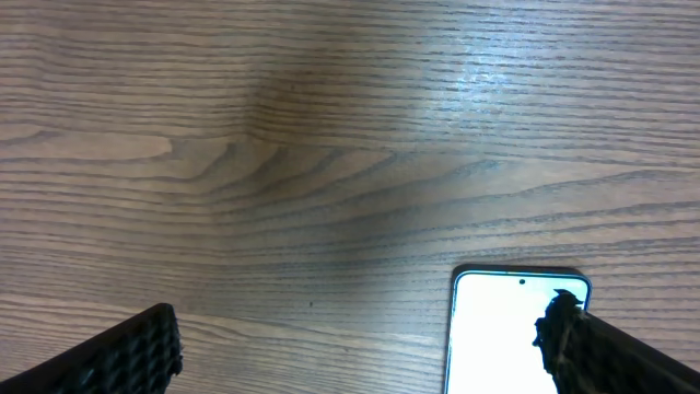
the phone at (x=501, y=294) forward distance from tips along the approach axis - 3.7 in
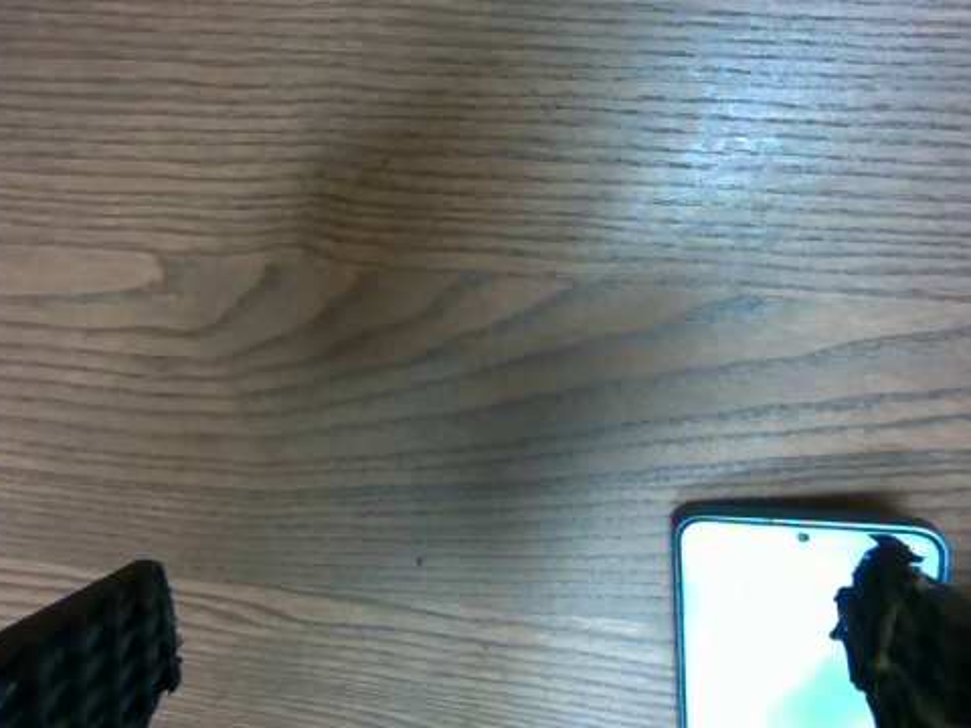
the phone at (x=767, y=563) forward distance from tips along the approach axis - 3.5 in
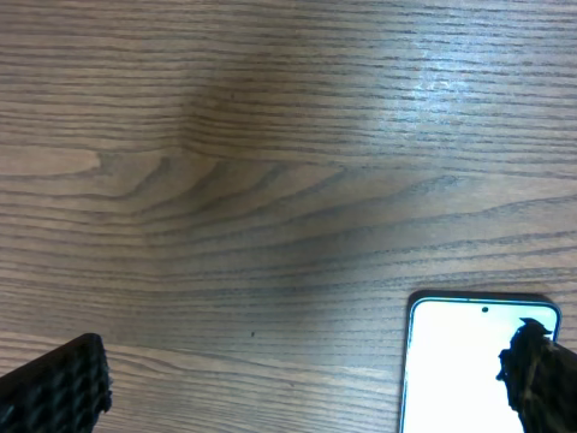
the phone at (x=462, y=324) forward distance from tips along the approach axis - 3.7 in
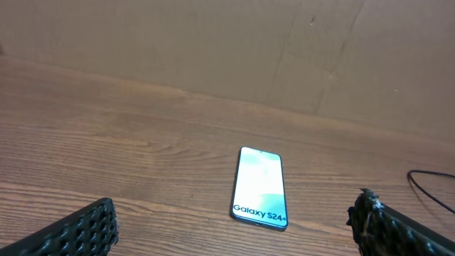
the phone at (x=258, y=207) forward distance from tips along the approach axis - 6.1 in
